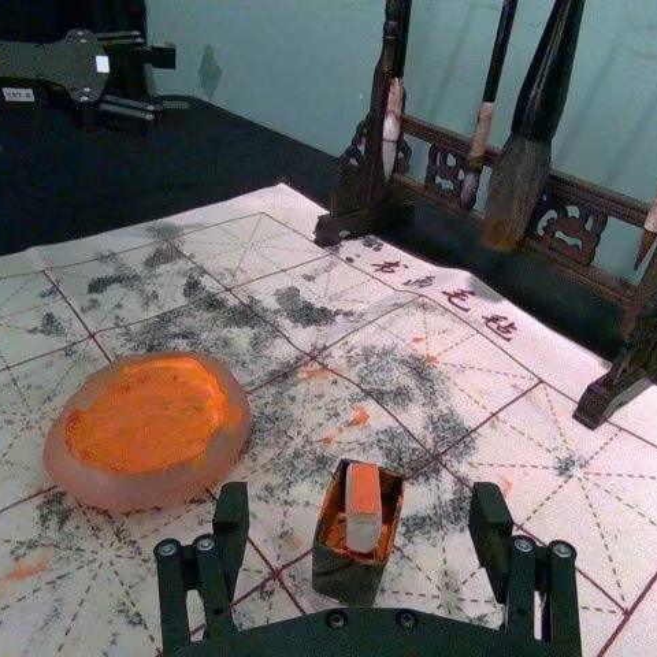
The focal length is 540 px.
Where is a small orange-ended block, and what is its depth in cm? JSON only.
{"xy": [363, 512], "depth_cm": 15.9}
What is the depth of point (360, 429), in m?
0.279
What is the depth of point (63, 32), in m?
0.886
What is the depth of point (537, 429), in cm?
29.1
